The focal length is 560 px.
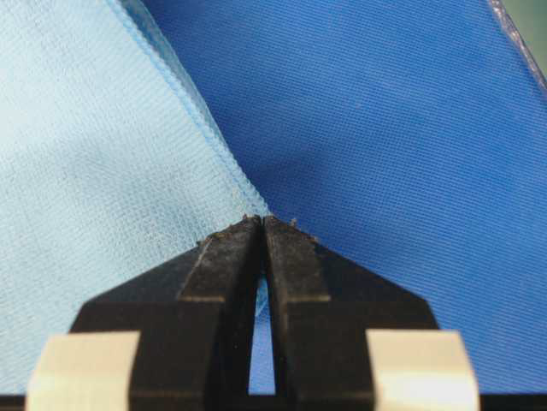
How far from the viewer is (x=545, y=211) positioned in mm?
216

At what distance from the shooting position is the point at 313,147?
21.5 centimetres

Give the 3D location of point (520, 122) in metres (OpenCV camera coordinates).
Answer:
(0.101, -0.036, 0.223)

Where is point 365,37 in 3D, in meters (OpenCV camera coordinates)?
(0.039, -0.071, 0.225)

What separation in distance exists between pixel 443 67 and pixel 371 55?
3.0cm

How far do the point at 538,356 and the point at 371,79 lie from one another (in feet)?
0.403

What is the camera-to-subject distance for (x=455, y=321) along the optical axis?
0.206m

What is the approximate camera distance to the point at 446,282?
208 millimetres

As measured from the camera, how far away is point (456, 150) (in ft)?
0.717

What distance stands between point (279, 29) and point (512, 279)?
0.435ft

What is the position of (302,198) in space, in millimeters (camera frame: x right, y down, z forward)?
(12, -6, 211)

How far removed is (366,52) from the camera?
0.733 feet

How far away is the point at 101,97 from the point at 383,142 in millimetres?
106

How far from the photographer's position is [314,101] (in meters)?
0.218

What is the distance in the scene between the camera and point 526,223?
215 mm

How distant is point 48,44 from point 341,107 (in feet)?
0.360

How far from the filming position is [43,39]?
0.193 meters

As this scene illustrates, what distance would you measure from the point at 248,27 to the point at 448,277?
0.409 ft
